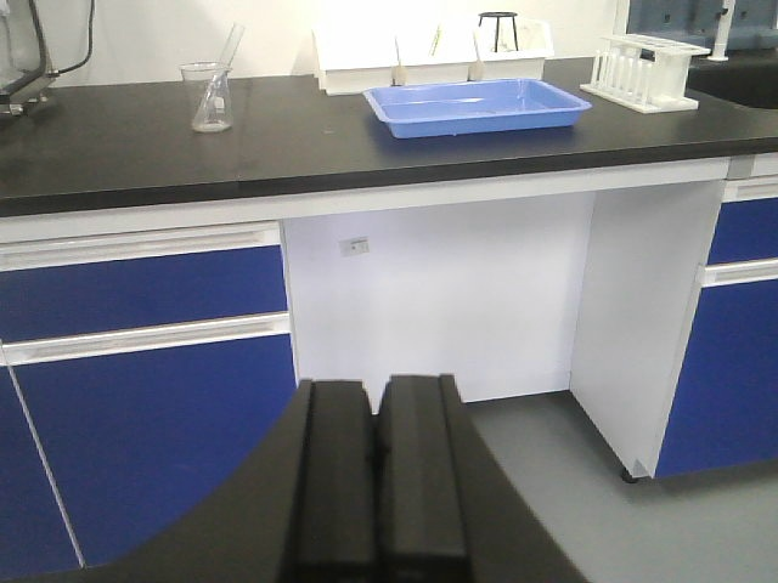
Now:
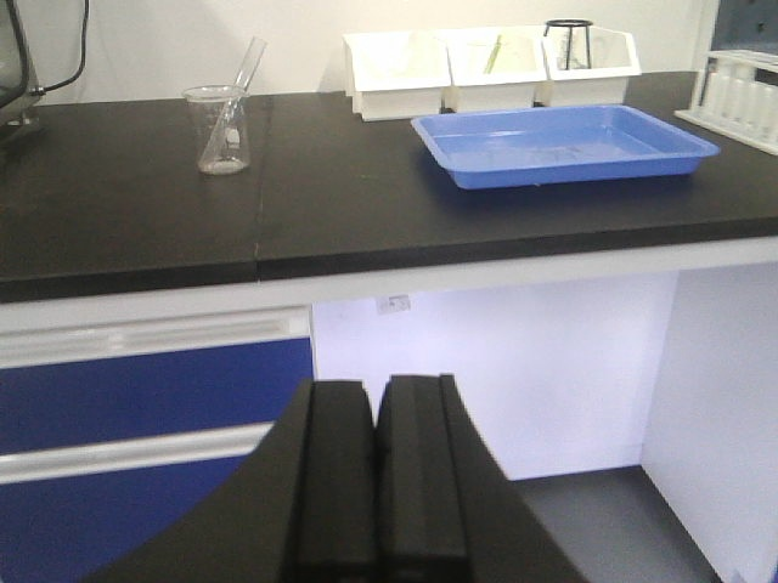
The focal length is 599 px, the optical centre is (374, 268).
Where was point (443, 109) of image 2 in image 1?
[393, 85]
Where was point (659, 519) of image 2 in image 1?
[584, 432]
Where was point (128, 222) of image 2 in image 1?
[140, 161]
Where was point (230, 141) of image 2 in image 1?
[217, 107]
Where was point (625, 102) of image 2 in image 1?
[541, 78]
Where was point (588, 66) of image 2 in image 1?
[515, 50]
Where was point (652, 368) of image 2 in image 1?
[575, 305]
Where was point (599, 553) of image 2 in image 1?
[532, 458]
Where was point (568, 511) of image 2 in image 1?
[508, 429]
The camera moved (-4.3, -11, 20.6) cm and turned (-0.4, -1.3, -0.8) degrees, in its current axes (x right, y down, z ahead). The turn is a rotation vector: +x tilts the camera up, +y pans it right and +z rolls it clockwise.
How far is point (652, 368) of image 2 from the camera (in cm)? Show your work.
Same point in image 1: (575, 305)
Lens distortion: small
With the camera's turn undone = (575, 305) rotated by (0.4, 1.3, 0.8) degrees = (590, 304)
Disparity in y = 304 - 368 = -64 px
Pixels from centre = 304 - 268 = 36 px
Depth = (focal length * move down - pixels from centre * move ahead) / disparity = (599 * (-11) - 36 * 20.6) / (-64) = (-6589 - 741.6) / (-64) = -7330.6 / (-64) = 114.5 cm
